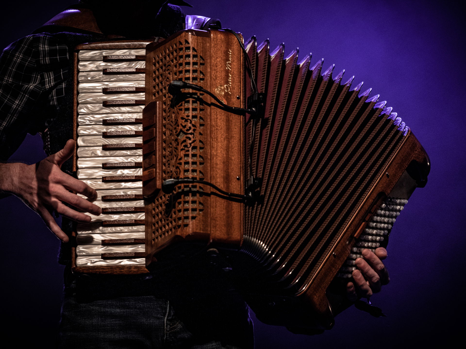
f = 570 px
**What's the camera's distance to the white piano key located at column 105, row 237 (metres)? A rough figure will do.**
I'd say 0.98 metres.

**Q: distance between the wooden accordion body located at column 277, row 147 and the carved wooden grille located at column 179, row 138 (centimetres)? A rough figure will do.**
Somewhere around 22 centimetres.

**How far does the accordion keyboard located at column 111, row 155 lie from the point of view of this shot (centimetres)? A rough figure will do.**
The camera is 99 centimetres from the accordion keyboard located at column 111, row 155.

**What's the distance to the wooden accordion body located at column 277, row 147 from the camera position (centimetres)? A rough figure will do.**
107 centimetres from the camera.

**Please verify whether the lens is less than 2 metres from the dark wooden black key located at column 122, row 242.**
Yes

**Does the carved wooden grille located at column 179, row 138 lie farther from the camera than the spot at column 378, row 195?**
No

